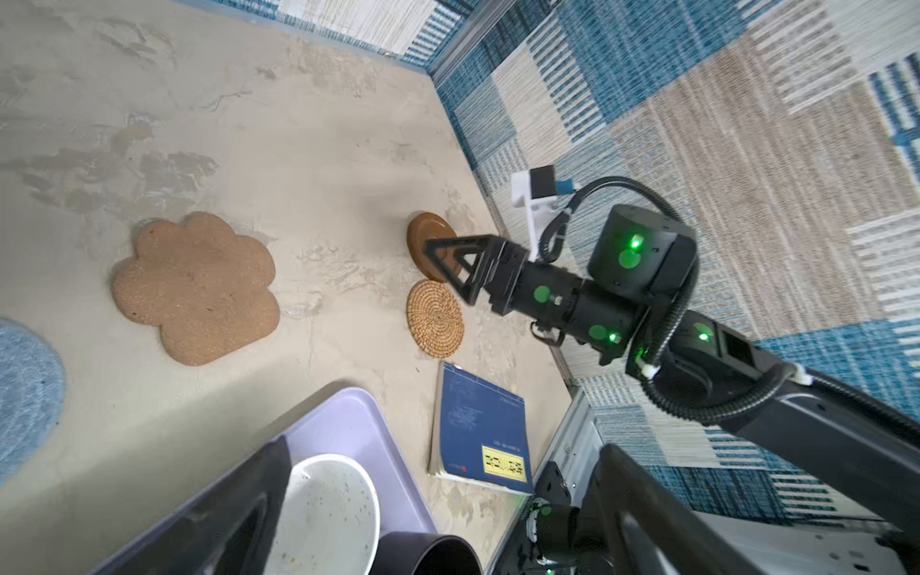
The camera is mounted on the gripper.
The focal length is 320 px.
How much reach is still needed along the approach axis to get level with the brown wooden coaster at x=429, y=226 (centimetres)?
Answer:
42.9 cm
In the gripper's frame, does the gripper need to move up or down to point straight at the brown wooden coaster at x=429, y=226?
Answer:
down
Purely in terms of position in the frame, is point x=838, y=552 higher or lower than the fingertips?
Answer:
lower
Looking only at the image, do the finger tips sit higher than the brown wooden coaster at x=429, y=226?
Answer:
no
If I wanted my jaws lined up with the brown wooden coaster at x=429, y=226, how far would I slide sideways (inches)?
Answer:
0.6 in to the left
